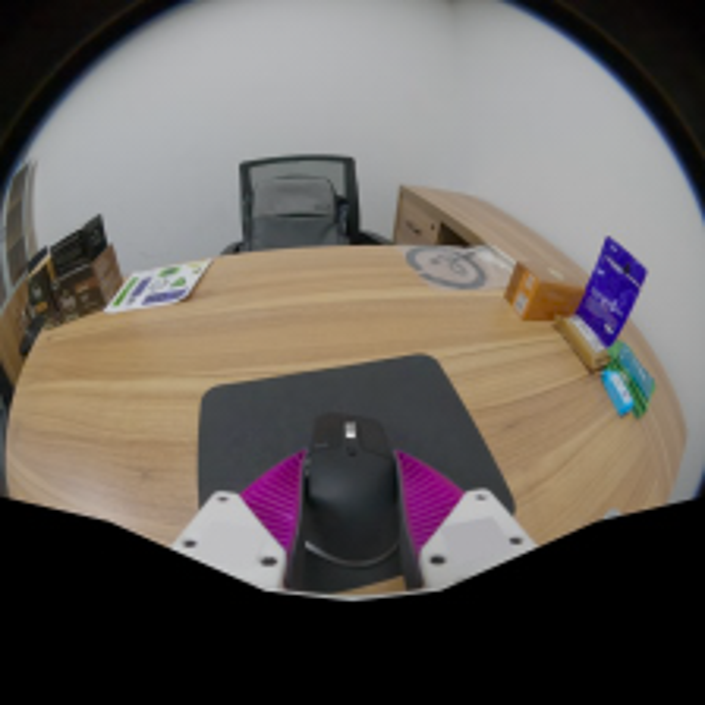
Q1. How far is point 212,435 located from point 177,498, in mm? Number only.
A1. 69

Q2. How far is point 533,196 located from point 171,413, in mm? Number only.
A2. 1377

Q3. How far is point 187,278 located from point 366,259, in mm? Number only.
A3. 322

Q4. For this image, determine the depth of point 533,196. I need it in mm. Number only.
A4. 859

Q5. Out of point 366,259 and point 171,413, which is closer in?
A5. point 171,413

Q6. What depth does the camera see point 187,278 at, in mm? Number only.
A6. 401

Q7. What is the depth value of point 130,322, in mm? Number only.
A7. 315

Q8. Find the depth of point 212,435. I need it in mm. Number only.
A8. 214

